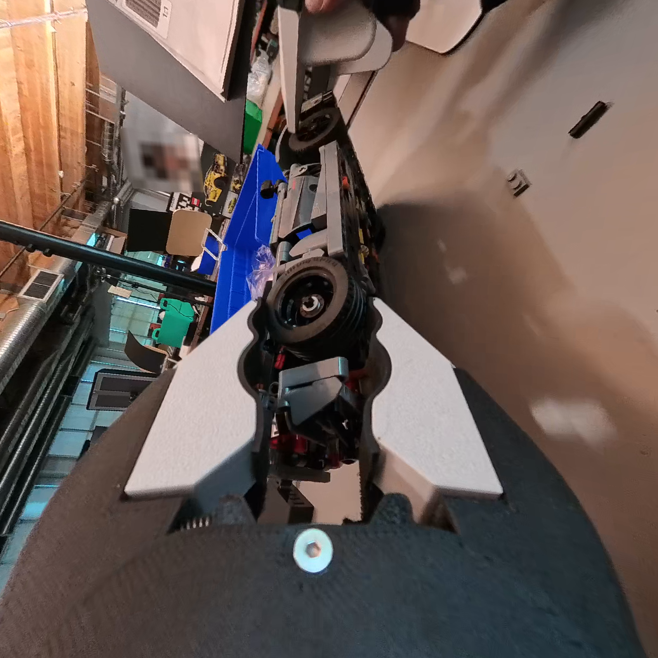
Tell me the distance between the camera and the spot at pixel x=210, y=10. 10.7 in.
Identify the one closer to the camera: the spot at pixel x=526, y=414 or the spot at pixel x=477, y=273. The spot at pixel x=526, y=414.
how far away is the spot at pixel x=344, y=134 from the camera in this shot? 8.4 in.
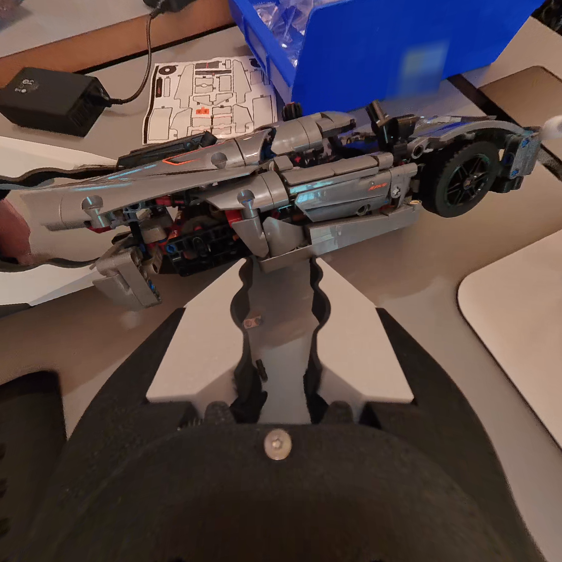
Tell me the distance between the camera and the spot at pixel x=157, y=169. 4.4 in.
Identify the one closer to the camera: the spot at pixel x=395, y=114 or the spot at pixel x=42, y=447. The spot at pixel x=42, y=447.
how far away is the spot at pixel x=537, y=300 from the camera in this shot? 7.7 in.
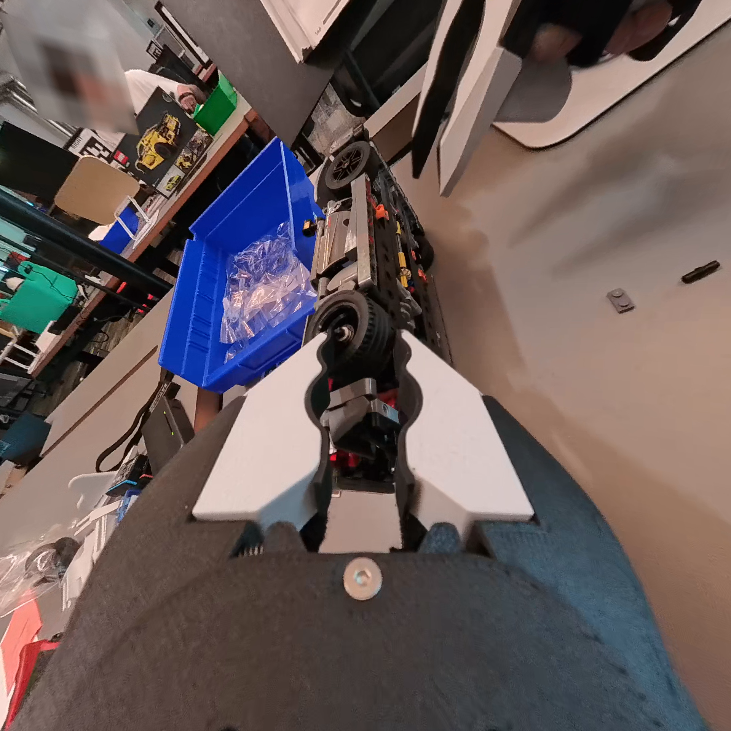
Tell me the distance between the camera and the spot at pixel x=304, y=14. 8.6 in.
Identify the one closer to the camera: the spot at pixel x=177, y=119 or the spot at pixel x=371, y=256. The spot at pixel x=371, y=256.
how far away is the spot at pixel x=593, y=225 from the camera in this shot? 9.0 in.
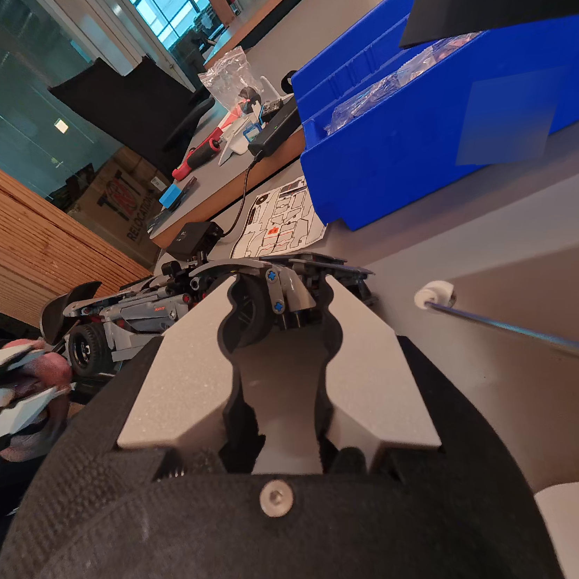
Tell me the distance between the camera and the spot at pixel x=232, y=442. 8.7 in.
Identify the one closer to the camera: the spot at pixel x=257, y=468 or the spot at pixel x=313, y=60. The spot at pixel x=257, y=468.
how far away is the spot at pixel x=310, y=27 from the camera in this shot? 32.0 in.
